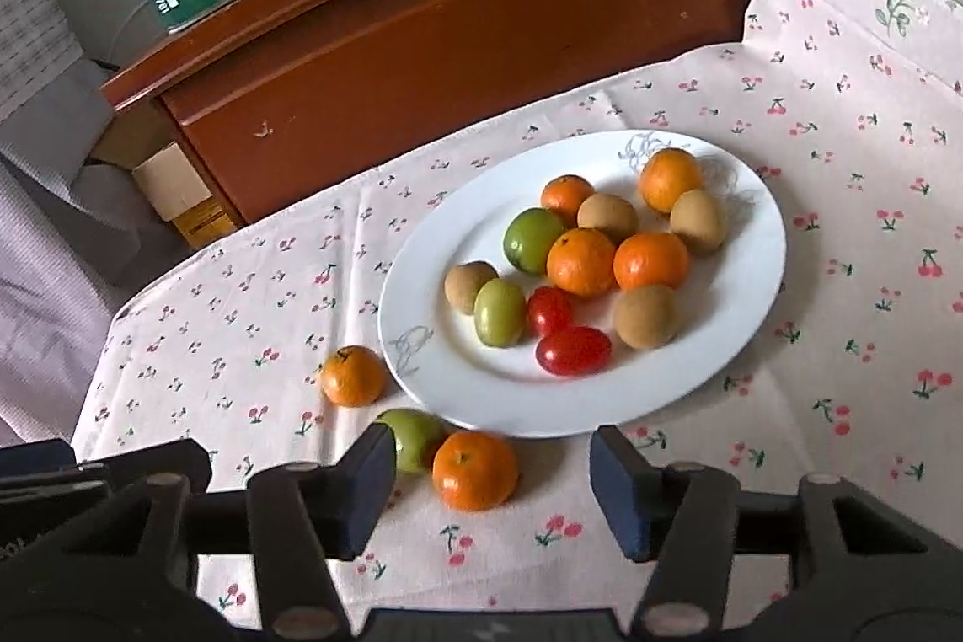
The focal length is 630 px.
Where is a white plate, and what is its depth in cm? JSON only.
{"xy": [760, 264], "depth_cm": 25.6}
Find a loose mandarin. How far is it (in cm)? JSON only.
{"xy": [475, 468], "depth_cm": 22.8}
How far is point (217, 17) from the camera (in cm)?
35.7
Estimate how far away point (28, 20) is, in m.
0.504
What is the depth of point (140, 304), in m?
0.480
